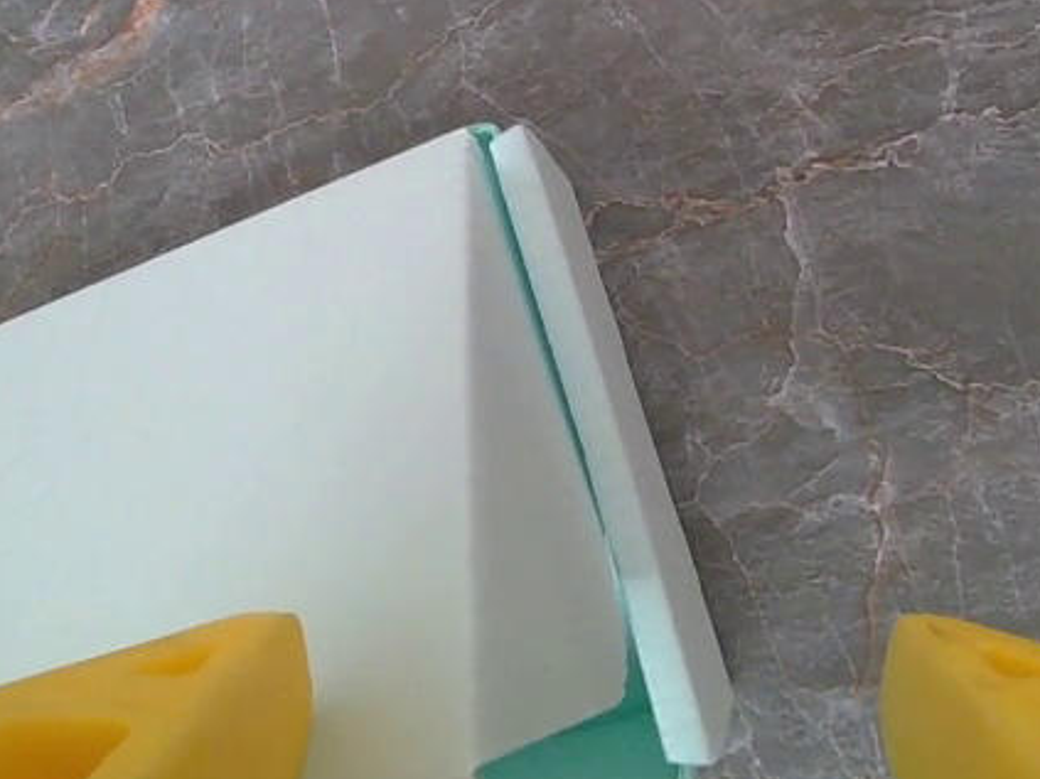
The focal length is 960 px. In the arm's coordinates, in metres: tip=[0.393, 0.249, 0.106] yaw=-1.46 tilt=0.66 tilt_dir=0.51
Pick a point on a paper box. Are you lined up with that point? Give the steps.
Paper box: at (215, 453)
Spot straight below the gripper: (735, 555)
Offset right in the image: about -0.071 m
Offset up in the image: about 0.019 m
Image right, in the arm's axes = (cos(yaw), sin(yaw)) = (cos(-1.46), sin(-1.46)) = (0.111, -0.994)
Image up, in the arm's axes = (-sin(yaw), cos(yaw)) = (0.994, 0.111)
Move = offset right * image right + offset up * image up = -0.071 * (0.111, -0.994) + 0.019 * (0.994, 0.111) = (0.011, 0.073) m
Goal = tip + move = (0.393, 0.249) + (0.011, 0.073) = (0.404, 0.322) m
Length of the move = sqrt(0.011^2 + 0.073^2) = 0.074 m
Lined up (within 0.02 m)? 0.074 >= 0.02, so no
